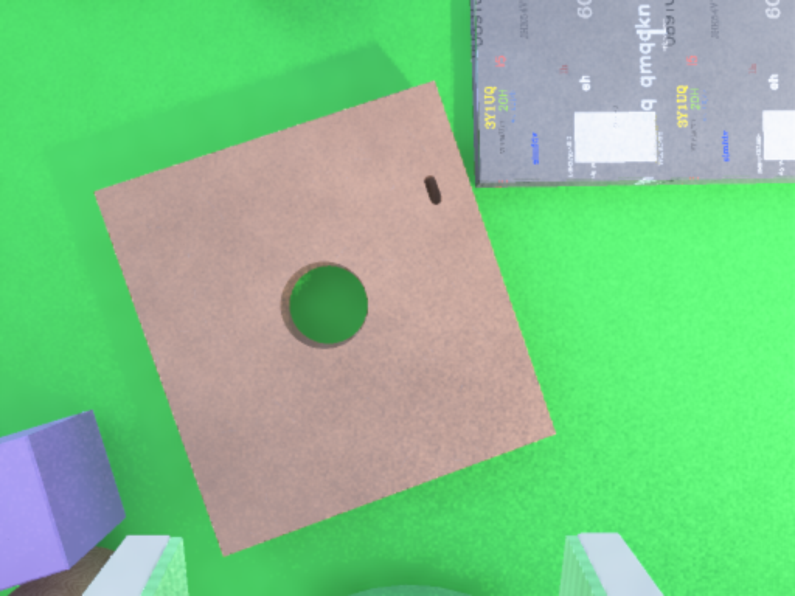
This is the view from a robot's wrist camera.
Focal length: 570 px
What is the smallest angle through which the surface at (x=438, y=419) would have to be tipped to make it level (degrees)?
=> 0
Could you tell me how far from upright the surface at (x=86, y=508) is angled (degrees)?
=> 0
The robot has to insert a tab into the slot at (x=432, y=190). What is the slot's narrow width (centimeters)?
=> 0.6
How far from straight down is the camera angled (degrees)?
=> 3
